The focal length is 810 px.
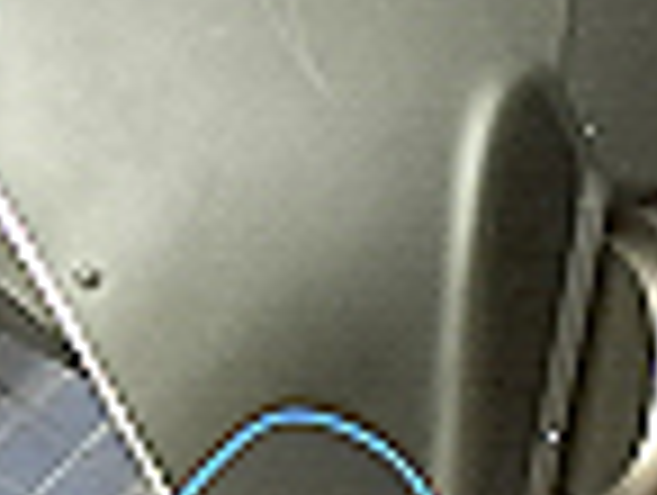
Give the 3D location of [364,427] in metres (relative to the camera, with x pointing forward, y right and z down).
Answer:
(0.315, 0.014, 0.072)

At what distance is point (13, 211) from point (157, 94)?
2.57 inches

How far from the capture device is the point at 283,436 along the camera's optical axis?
12.15 inches

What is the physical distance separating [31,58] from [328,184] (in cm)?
11.2

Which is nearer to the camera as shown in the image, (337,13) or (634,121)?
(337,13)

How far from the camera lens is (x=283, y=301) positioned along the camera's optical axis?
310 millimetres

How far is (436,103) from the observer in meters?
0.324

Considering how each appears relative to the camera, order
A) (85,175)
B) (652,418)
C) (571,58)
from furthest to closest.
1. (571,58)
2. (85,175)
3. (652,418)

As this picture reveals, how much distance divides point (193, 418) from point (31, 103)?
0.125 m

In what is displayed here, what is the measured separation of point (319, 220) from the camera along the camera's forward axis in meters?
0.314

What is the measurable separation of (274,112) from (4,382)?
0.387 meters

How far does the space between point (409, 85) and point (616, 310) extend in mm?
118

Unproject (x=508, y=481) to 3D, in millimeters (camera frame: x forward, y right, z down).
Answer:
(304, 70, 91)

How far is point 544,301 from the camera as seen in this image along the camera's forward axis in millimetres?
297

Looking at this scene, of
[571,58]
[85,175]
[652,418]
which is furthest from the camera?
[571,58]

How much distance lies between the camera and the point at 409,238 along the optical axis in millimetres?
320

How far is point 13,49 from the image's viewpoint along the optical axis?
29.2 cm

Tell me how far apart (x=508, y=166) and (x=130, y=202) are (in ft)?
0.472

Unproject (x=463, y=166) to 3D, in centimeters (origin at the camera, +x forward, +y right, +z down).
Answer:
(32.4, 5.4, -3.2)

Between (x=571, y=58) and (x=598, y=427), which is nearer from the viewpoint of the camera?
(x=598, y=427)

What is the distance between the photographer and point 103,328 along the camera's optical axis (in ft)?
0.970

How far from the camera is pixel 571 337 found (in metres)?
0.291

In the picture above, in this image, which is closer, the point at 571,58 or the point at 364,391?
the point at 364,391
